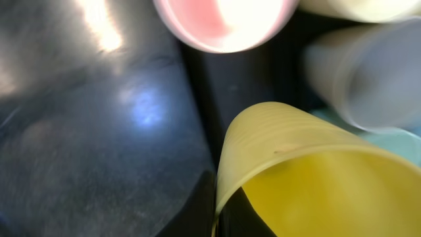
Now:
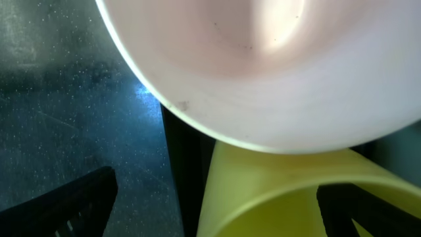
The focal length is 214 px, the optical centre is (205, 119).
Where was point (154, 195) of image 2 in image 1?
[177, 138]
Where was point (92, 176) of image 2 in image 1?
on the gripper
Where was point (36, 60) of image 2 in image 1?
[86, 62]
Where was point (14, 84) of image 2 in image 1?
[73, 81]
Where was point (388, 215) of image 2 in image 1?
on the gripper
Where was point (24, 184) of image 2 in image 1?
[87, 152]
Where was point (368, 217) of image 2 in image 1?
on the gripper
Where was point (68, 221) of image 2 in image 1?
on the gripper
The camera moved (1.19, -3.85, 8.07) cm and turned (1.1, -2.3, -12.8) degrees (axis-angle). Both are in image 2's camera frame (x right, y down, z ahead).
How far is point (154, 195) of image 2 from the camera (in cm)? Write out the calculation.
In image 1: (177, 138)
Lens distortion: small
With the camera's turn undone = (177, 138) rotated by (-1.1, 2.3, 12.8) degrees = (182, 136)
Parallax in y = 136 - 195 = -59 px
Pixels from centre = 136 - 119 = 17 px
Depth = (focal length * move down - pixels from centre * move ahead) / parallax = (214 * (-3.85) - 17 * 8.07) / (-59) = (-823.9 - 137.19) / (-59) = -961.09 / (-59) = 16.3 cm
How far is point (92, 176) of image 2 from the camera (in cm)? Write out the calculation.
In image 1: it moves with the camera, so can't triangulate
Depth by eye ≈ 8.7 cm
